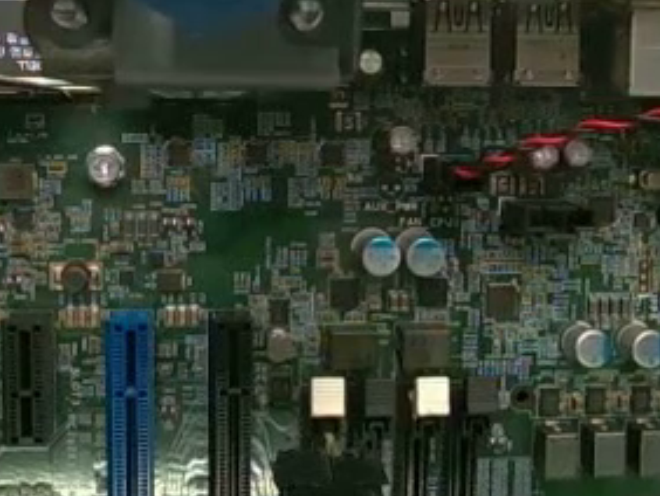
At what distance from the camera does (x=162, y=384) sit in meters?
0.193

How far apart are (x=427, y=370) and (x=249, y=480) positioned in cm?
4.4

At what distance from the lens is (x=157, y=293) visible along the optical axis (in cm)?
19.0

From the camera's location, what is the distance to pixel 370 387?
182 millimetres

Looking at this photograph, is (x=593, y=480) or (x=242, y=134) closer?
(x=242, y=134)

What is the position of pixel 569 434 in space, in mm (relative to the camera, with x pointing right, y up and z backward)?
(51, -39, -202)

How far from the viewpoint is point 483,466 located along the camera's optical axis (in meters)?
0.206

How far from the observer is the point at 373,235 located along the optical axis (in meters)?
0.191

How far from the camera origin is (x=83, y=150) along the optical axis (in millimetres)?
184

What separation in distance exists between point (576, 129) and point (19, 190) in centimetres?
11.5

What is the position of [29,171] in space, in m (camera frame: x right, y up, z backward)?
(-0.061, 0.015, -0.182)

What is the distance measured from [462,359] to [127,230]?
0.076 metres

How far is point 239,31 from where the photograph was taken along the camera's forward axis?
0.077m

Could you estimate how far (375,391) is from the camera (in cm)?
18.1

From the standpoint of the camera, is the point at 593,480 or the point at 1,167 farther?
the point at 593,480

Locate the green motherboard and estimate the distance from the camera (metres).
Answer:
(235,235), 0.191 metres

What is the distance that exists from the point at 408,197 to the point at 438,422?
0.152 ft

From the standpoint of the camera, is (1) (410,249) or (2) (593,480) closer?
(1) (410,249)
